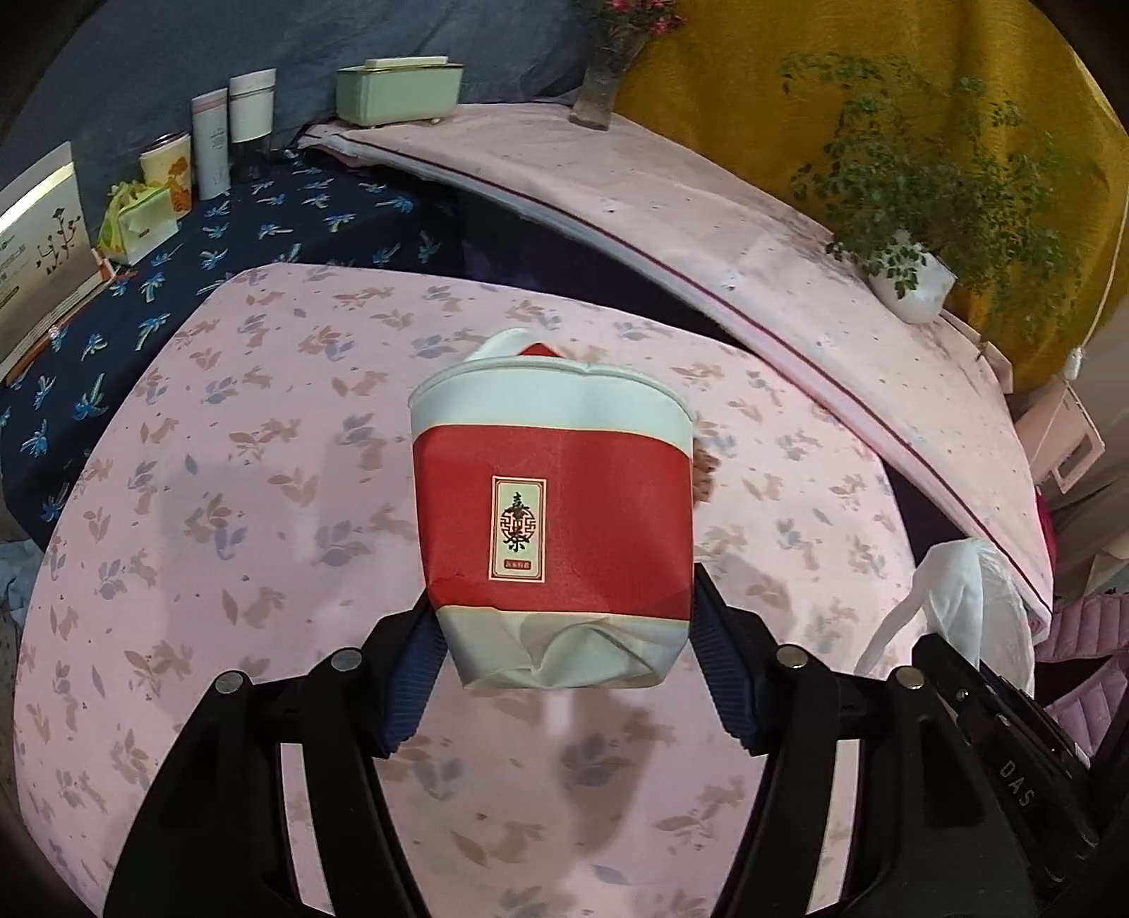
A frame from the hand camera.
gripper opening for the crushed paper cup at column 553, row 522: 71 mm
